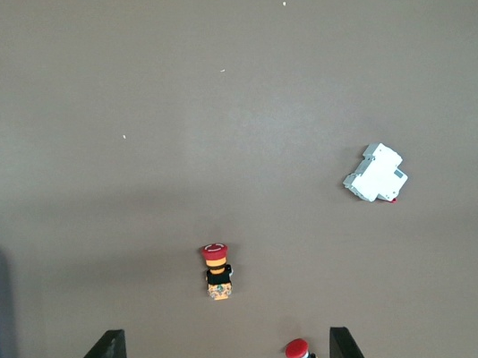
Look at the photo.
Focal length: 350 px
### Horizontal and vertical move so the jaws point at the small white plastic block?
Adjust 8 inches to the right and 2 inches up.

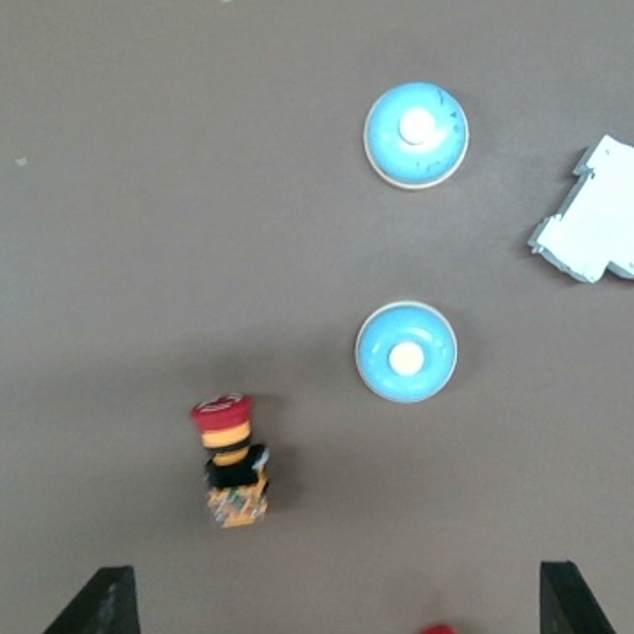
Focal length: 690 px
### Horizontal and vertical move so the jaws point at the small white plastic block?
Adjust 6 inches to the right and 4 inches up.

